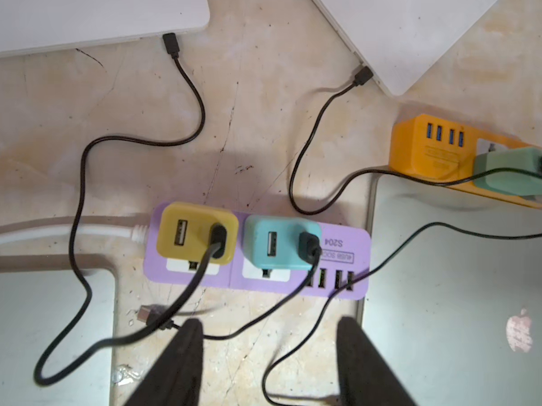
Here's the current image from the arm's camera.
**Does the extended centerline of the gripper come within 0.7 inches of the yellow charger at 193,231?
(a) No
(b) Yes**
(a)

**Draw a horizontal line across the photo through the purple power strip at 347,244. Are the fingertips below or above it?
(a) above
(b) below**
(b)

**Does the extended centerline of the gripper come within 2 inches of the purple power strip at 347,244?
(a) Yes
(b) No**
(b)

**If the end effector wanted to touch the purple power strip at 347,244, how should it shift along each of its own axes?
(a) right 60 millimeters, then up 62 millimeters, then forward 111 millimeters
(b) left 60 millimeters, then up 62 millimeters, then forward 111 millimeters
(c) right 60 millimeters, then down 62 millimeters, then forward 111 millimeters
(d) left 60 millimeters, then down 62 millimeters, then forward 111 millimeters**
(c)

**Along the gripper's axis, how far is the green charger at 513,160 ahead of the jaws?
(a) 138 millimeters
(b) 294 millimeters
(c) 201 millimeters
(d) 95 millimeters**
(a)

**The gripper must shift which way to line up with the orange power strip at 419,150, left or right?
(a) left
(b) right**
(b)

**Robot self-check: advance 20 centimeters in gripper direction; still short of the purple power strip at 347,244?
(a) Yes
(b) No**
(b)

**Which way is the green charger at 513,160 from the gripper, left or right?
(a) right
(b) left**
(a)

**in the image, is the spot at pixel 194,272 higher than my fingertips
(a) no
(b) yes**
(b)

